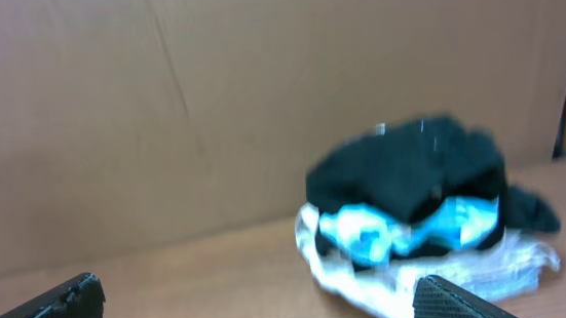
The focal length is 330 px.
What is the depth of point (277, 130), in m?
0.597
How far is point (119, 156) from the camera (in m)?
0.610
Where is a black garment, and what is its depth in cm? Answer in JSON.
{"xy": [426, 162], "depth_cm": 38.7}
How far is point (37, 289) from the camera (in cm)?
68.1
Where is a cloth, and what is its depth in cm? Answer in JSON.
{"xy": [362, 231], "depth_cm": 38.0}
